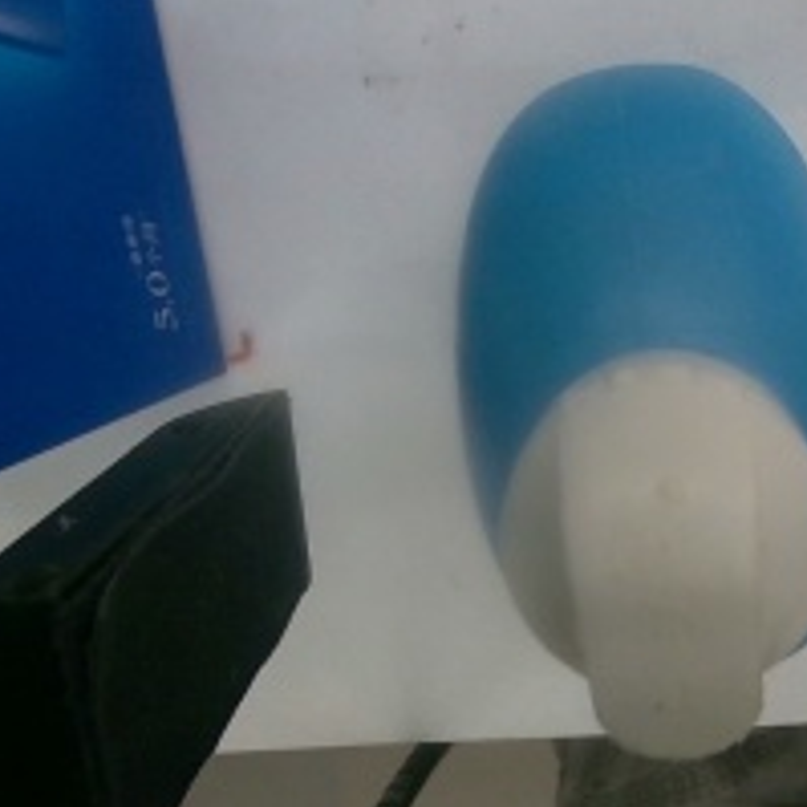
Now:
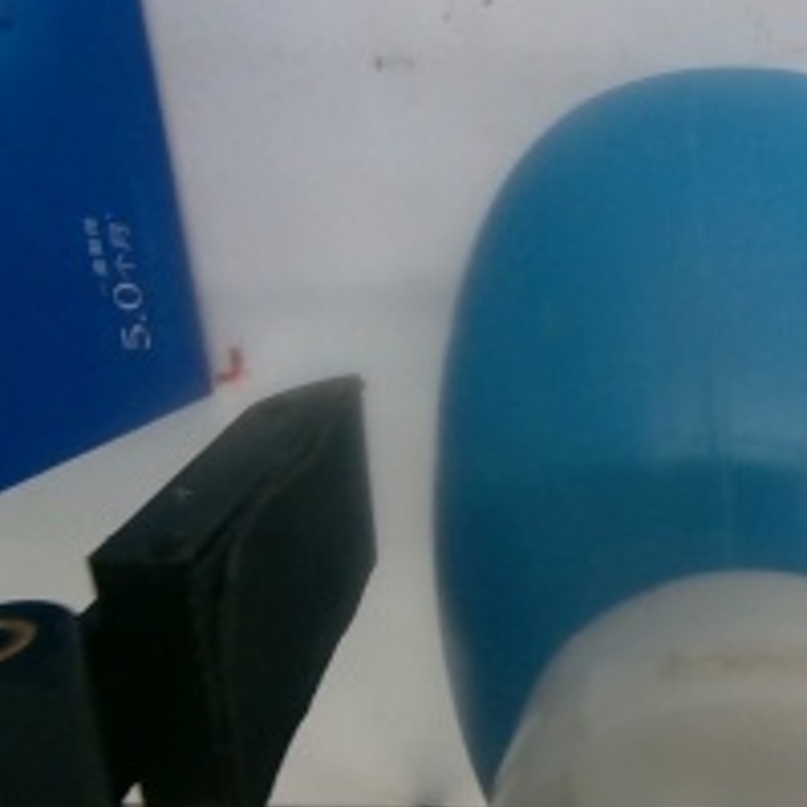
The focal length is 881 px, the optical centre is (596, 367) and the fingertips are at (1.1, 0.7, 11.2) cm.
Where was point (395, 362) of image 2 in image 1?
[390, 340]
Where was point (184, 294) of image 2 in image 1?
[200, 284]
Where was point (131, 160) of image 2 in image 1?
[153, 167]
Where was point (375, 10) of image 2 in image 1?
[363, 36]
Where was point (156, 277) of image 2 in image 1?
[178, 268]
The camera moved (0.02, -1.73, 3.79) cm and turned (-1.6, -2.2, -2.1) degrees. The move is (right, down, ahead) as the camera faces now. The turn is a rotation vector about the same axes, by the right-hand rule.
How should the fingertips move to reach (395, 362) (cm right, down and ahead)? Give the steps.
In image 1: (390, 340)
Lens distortion: small
Without the rotation = (390, 340) rotated by (1.6, 2.2, 2.1) degrees = (427, 309)
Shift in y = 309 - 362 = -53 px
Pixels from centre = 309 - 367 = -58 px
Depth = (focal length × move down - pixels from centre × move ahead) / shift = (881 × (-1.73) - (-58) × 3.79) / (-53) = (-1524.13 - (-219.82)) / (-53) = -1304.31 / (-53) = 24.6 cm
Right of the camera = (x - centre x) × depth / focal length = (395 - 596) × 24.6 / 881 = -5.6 cm
Down from the camera = (y - centre y) × depth / focal length = (362 - 367) × 24.6 / 881 = -0.1 cm
From the fingertips = (right, down, depth) - fingertips = (-5.6, -0.1, 24.6) - (1.1, 0.7, 11.2) = (-6.7, -0.8, 13.4) cm
Between the fingers? no
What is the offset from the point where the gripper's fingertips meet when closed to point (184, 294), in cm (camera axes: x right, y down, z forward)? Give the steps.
In image 1: (200, 284)
Lens distortion: small
Without the rotation = (200, 284) rotated by (1.6, 2.2, 2.1) degrees = (242, 247)
Shift in x = 242 - 184 = 58 px
Pixels from centre = 242 - 596 = -354 px
Depth = (focal length × move right - pixels from centre × move ahead) / shift = (881 × 0.02 - (-354) × 3.79) / 58 = (17.62 - (-1341.66)) / 58 = 1359.28 / 58 = 23.4 cm
Right of the camera = (x - centre x) × depth / focal length = (184 - 596) × 23.4 / 881 = -10.9 cm
Down from the camera = (y - centre y) × depth / focal length = (294 - 367) × 23.4 / 881 = -1.9 cm
From the fingertips = (right, down, depth) - fingertips = (-10.9, -1.9, 23.4) - (1.1, 0.7, 11.2) = (-12.0, -2.6, 12.2) cm
Between the fingers? no
